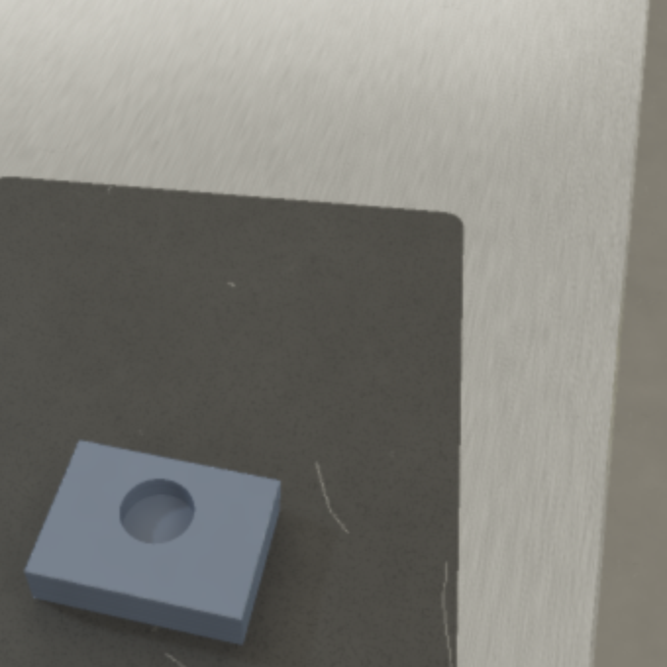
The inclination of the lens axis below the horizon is 50 deg.
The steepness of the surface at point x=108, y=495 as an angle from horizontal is 0 deg.
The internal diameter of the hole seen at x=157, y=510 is 2.8 cm.
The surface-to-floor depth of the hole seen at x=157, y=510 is 1.1 cm.
